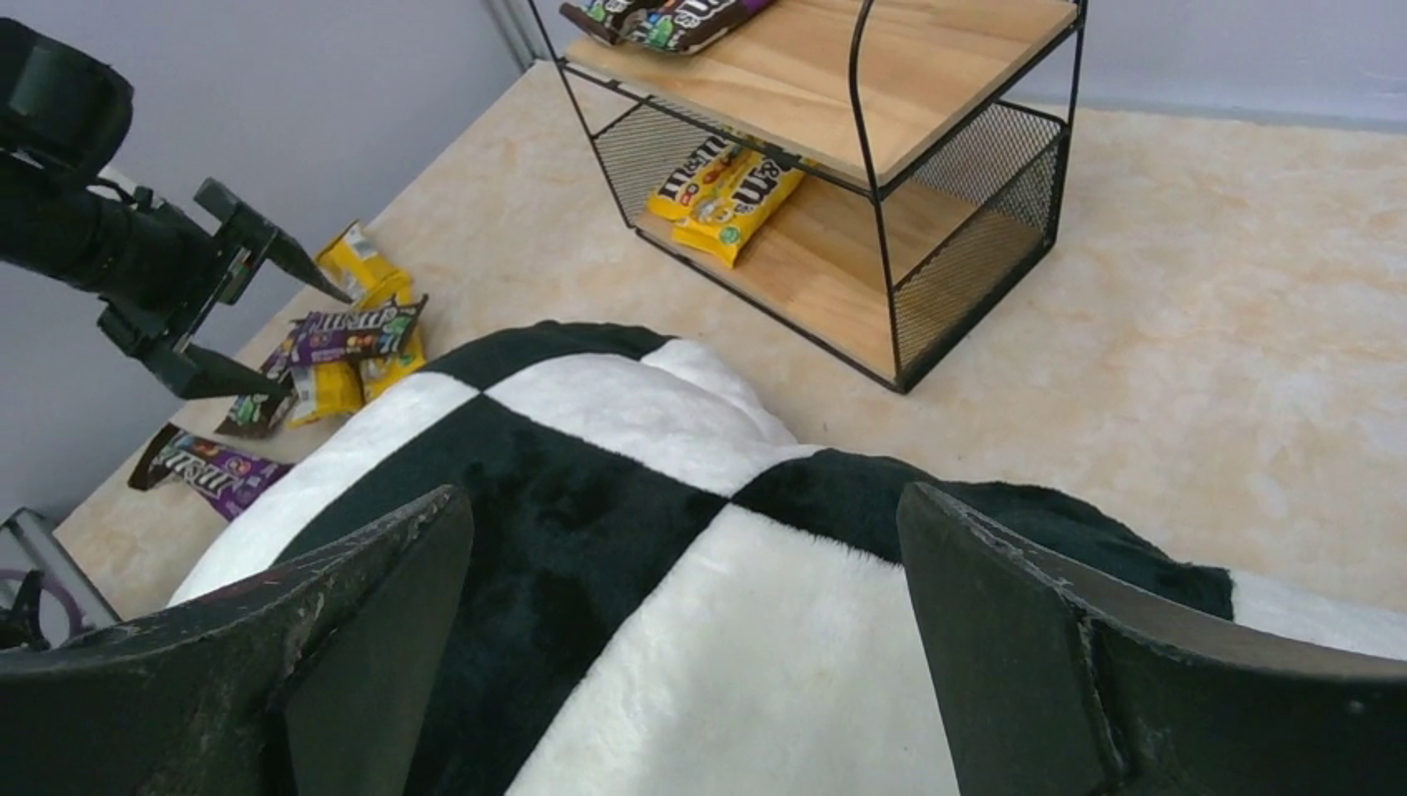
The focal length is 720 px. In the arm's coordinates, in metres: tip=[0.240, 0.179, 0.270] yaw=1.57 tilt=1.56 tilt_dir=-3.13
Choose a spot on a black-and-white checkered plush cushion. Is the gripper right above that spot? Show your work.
Black-and-white checkered plush cushion: pixel (686, 654)
Where the gripper would land: (763, 637)
Gap right in the image ≈ -0.023 m
Gap up in the image ≈ -0.004 m
Image right, in the arm's axes = (cos(yaw), sin(yaw)) = (cos(1.57), sin(1.57)) = (0.001, 1.000)
Image up, in the arm's axes = (-sin(yaw), cos(yaw)) = (-1.000, 0.001)
Move = gap right · image right + gap up · image up = -0.023 · (0.001, 1.000) + (-0.004) · (-1.000, 0.001) = (0.004, -0.023) m
New position = tip + move = (0.240, 0.179) + (0.004, -0.023) = (0.244, 0.156) m
Length of the move = √(0.004² + (-0.023)²) = 0.023 m
Lined up (within 0.02 m)? 0.023 ≥ 0.02, so no
